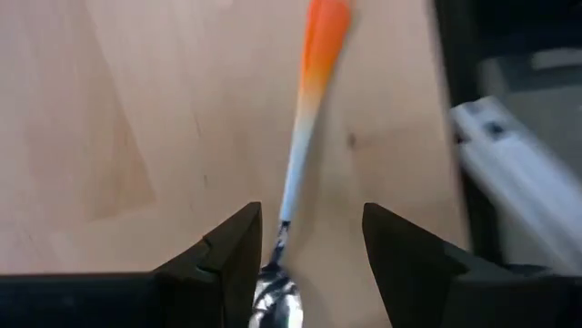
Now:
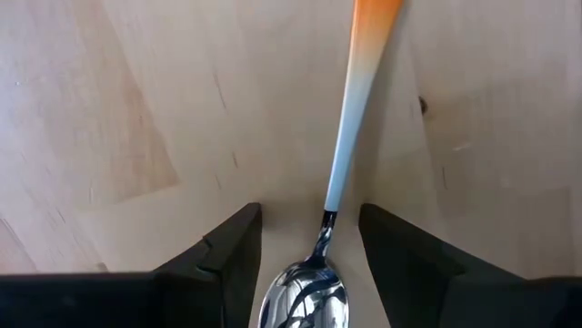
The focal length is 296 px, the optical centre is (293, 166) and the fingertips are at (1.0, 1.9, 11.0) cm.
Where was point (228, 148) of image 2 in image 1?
[200, 171]
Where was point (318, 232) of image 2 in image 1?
[274, 242]
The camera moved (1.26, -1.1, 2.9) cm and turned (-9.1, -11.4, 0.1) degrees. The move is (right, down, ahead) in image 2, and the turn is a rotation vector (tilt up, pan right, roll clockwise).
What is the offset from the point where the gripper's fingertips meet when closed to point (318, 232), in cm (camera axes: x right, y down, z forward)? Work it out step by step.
Match in image 1: (274, 242)
Lens distortion: small
Corrected for the turn = (274, 242) rotated by (9.1, 11.4, -0.1) degrees = (333, 194)
Disparity in y = 194 - 232 = -38 px
Pixels from centre = 194 - 166 = 28 px
Depth = (focal length * move down - pixels from centre * move ahead) / disparity = (296 * (-1.1) - 28 * 2.9) / (-38) = (-325.6 - 81.2) / (-38) = -406.8 / (-38) = 10.7 cm
Right of the camera = (x - centre x) * depth / focal length = (318 - 293) * 10.7 / 296 = 0.9 cm
Down from the camera = (y - centre y) * depth / focal length = (232 - 166) * 10.7 / 296 = 2.4 cm
From the fingertips = (right, down, depth) - fingertips = (0.9, 2.4, 10.7) - (1.0, 1.9, 11.0) = (-0.1, 0.5, -0.3) cm
Between the fingers? yes
